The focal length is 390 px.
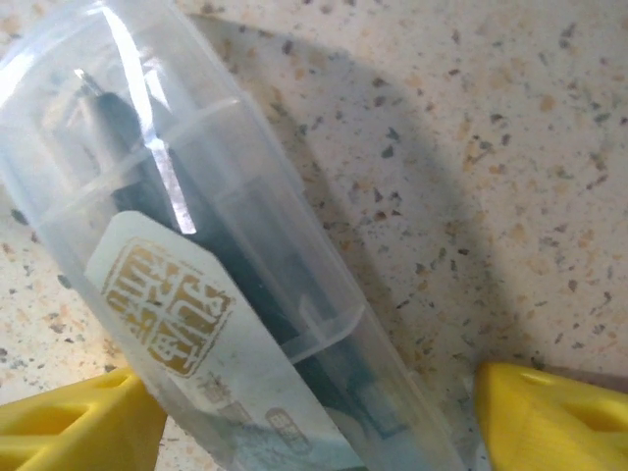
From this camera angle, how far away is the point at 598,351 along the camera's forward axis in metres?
0.090

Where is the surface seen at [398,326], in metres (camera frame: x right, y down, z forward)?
(0.019, 0.020, 0.089)

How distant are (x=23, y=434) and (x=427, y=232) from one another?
0.279 ft

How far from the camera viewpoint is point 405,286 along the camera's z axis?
8.6cm

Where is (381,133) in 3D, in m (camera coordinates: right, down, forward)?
(0.013, -0.021, 0.076)

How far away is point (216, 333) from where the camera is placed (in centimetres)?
7.1

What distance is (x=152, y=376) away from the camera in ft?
0.250

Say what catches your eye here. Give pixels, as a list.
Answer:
- clear plastic pencil case (226, 294)

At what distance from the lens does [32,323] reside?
0.091m

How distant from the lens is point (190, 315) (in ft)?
0.224

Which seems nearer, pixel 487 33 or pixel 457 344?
pixel 487 33

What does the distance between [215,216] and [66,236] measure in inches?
1.10

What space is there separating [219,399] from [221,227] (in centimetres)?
3.4

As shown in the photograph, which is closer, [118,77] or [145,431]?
[118,77]

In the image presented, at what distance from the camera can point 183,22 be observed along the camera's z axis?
67 mm

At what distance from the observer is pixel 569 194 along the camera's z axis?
0.079 m

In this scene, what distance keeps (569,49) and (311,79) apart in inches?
1.90
